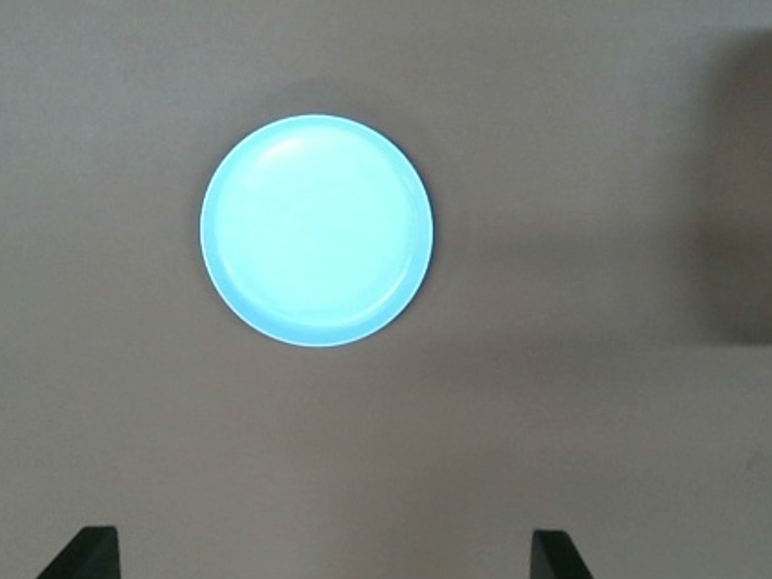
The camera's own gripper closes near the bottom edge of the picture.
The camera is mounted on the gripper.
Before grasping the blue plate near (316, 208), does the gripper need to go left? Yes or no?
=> Yes
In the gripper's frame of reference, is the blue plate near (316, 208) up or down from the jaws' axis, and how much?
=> 105 mm up
